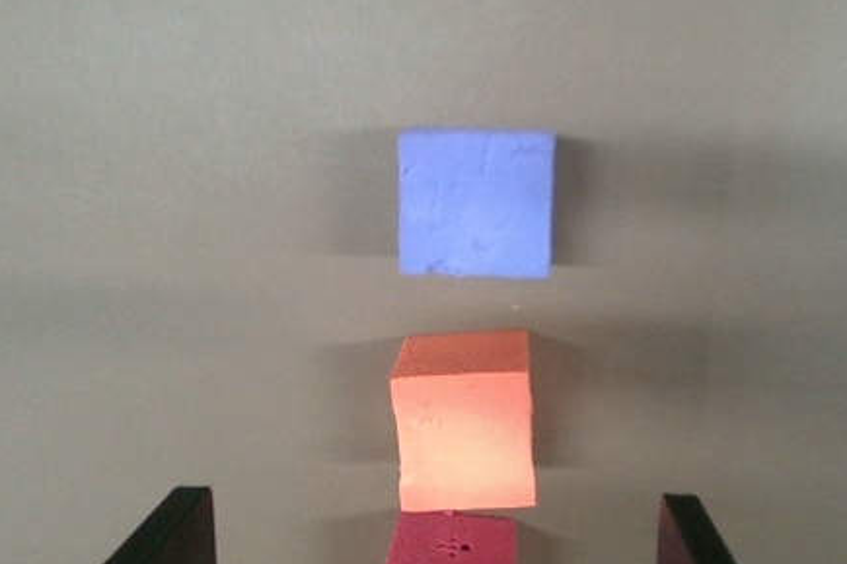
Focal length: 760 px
> how long the orange block is?
8.1 centimetres
> Give me the width of the orange block, please.
5.7 centimetres
> I want to know how far the orange block is from the camera.
32.2 centimetres
